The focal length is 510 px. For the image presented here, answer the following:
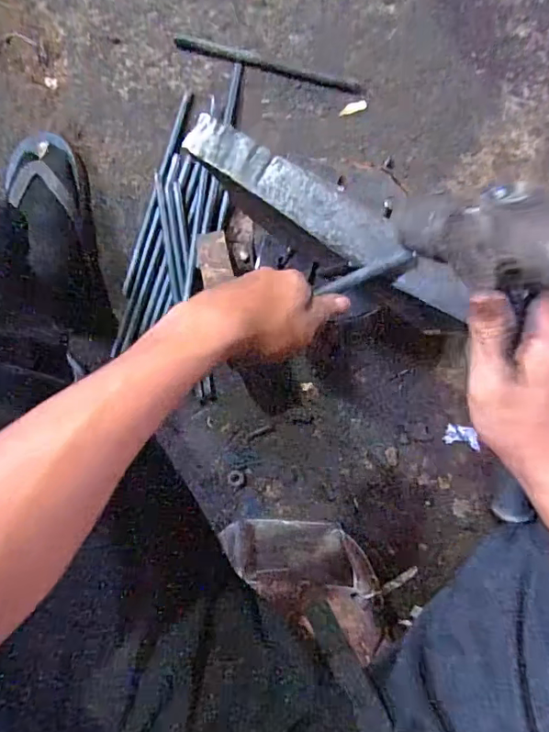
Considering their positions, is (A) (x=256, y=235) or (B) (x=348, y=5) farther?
(B) (x=348, y=5)

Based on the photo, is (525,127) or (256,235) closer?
(256,235)

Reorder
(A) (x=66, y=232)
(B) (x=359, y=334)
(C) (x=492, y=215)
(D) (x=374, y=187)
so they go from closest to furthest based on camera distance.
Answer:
(C) (x=492, y=215) < (D) (x=374, y=187) < (A) (x=66, y=232) < (B) (x=359, y=334)

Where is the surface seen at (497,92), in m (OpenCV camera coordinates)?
(0.346, -0.426, 0.793)

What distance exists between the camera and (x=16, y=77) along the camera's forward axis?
0.741m

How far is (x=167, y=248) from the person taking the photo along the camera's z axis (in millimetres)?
738

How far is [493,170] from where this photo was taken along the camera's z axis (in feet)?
2.612

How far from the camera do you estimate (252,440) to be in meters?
0.802

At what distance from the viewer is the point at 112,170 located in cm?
74.6

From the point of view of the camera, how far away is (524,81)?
795 millimetres

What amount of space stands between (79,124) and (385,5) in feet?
1.605

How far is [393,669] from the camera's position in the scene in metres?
0.395

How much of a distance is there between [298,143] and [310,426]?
17.01 inches

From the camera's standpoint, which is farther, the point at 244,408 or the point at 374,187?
the point at 244,408

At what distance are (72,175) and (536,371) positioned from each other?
673mm

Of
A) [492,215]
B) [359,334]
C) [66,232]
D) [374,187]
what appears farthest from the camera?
[359,334]

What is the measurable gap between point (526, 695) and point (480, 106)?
0.784 m

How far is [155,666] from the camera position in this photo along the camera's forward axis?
36.0 cm

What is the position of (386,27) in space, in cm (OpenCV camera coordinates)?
(17.0, -51.2, 77.0)

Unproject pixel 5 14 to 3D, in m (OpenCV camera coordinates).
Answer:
(-0.386, -0.505, 0.732)

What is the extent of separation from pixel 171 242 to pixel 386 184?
0.318 metres

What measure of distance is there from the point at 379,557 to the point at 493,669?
1.525 feet

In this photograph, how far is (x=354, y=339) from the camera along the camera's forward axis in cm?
78.6
